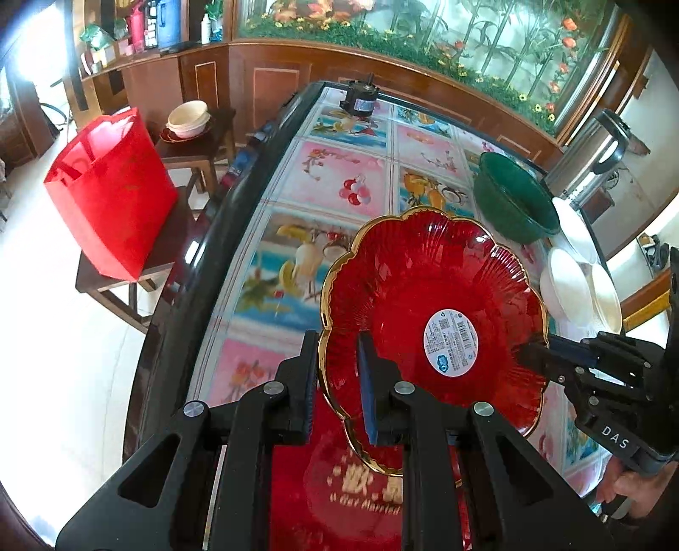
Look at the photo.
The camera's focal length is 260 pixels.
Measured in 3D, the distance from pixel x=403, y=132 to pixel x=265, y=190 is 298 mm.
The depth at pixel x=467, y=453 is 60 mm.
Pixel x=265, y=190 lies at roughly 290 mm from the camera.
